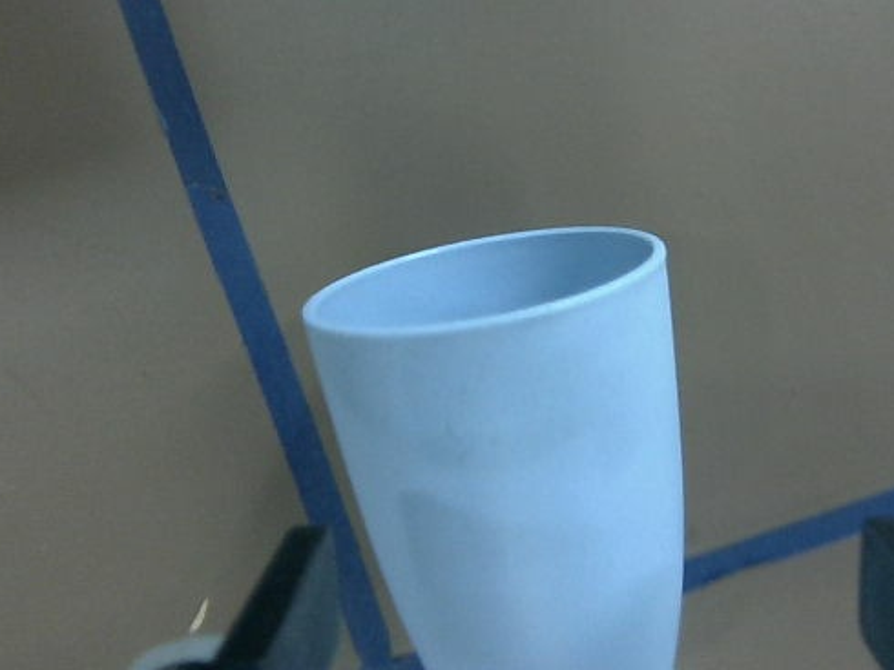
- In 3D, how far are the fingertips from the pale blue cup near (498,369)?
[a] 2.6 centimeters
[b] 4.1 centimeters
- [b] 4.1 centimeters
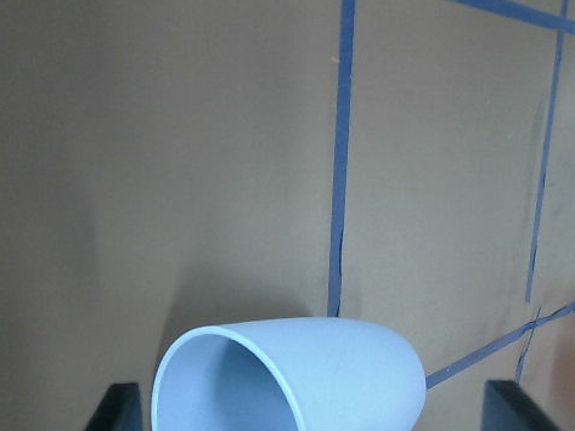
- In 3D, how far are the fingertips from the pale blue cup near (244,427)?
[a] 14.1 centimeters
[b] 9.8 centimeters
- [b] 9.8 centimeters
